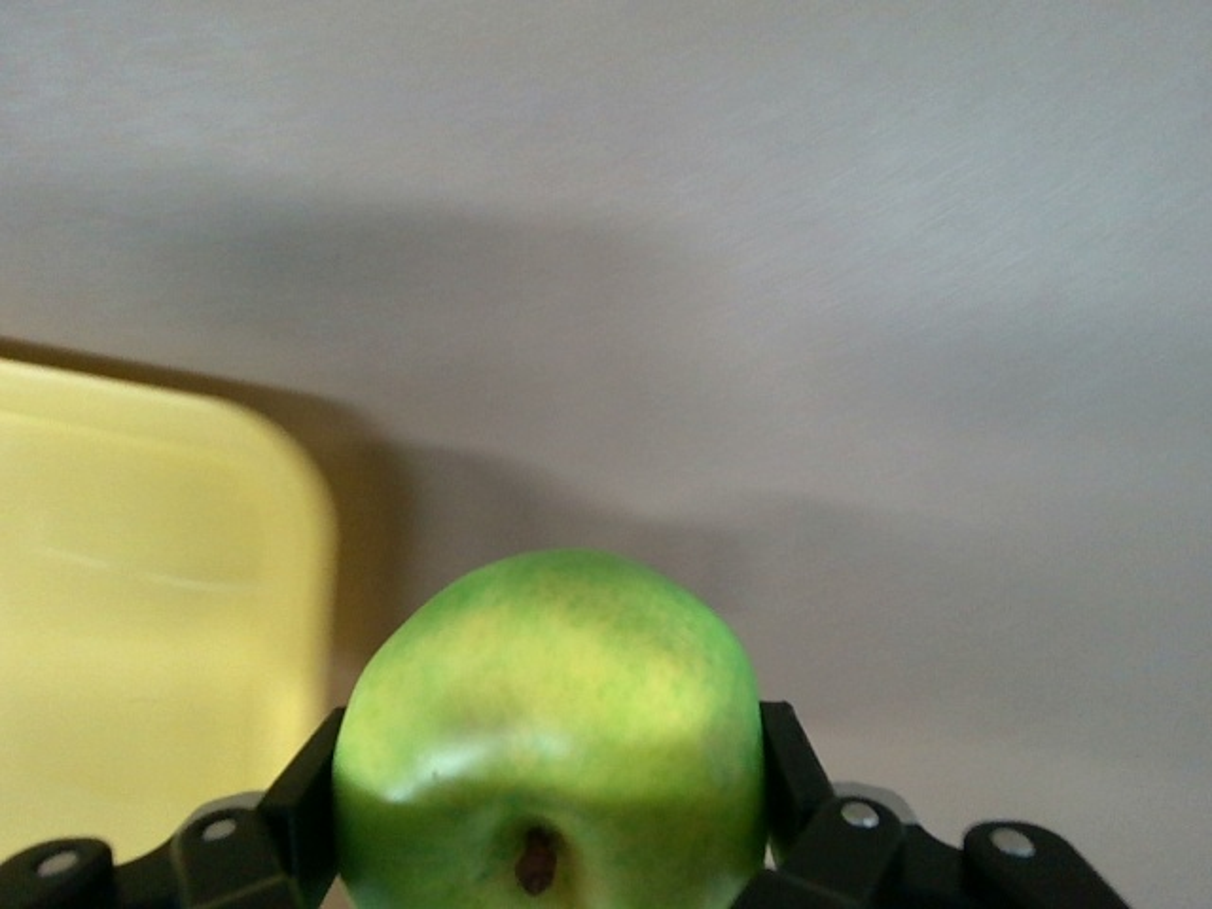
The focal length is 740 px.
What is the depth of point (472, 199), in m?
0.20
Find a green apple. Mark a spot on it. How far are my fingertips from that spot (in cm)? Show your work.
Where the fingertips would meet: pixel (562, 724), depth ≈ 16.4 cm
Green apple: pixel (550, 747), depth ≈ 10.7 cm
Ahead = object depth − fingertip depth = 10.7 − 16.4 = -5.7 cm
Right of the fingertips ≈ 0.2 cm
Down from the fingertips ≈ -1.7 cm
Total distance = √(ahead² + right² + down²) = √((-5.7)² + 0.2² + (-1.7)²) = 6.0 cm
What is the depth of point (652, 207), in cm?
20.4
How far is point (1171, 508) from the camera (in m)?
0.23
